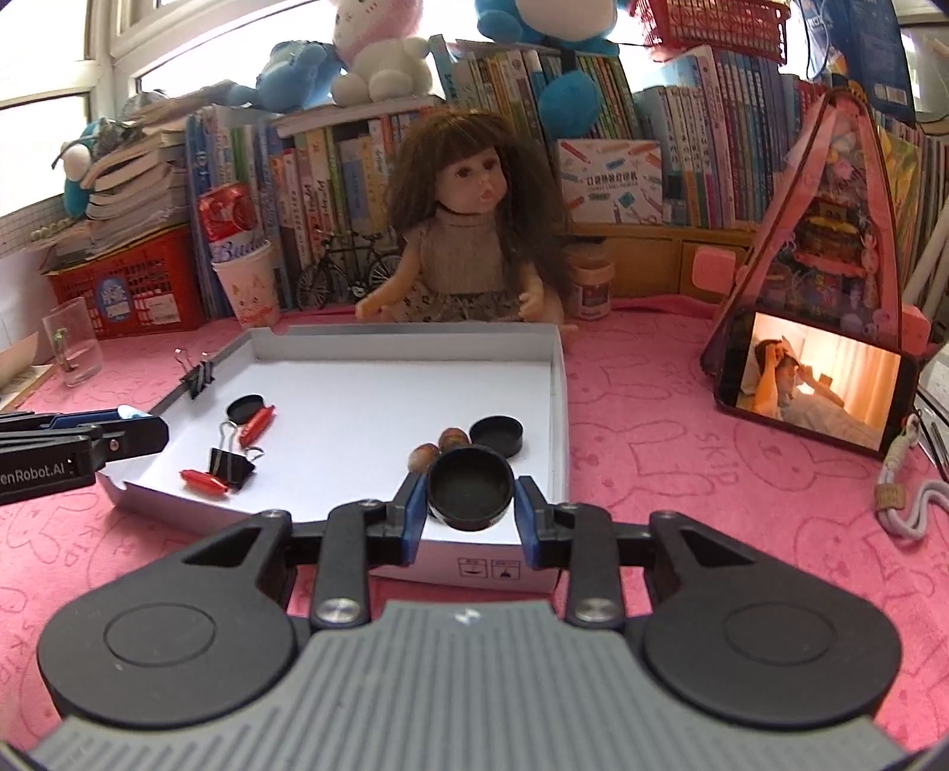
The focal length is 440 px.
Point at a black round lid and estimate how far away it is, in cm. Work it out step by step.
Pixel: (469, 480)
Endpoints: (470, 445), (470, 531)
Size in the image = 531 - 445 = 86 px
Real size: about 3.0 cm
Depth = focal length * real size / size in the image = 440 * 3.0 / 86 = 15.3 cm
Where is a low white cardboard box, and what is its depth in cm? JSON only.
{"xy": [357, 397], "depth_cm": 34.1}
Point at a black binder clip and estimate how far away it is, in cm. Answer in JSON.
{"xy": [229, 467], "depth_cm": 25.1}
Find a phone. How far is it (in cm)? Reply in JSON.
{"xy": [838, 389], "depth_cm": 23.6}
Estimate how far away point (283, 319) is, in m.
0.527
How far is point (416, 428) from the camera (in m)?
0.302
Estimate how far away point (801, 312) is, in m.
0.261
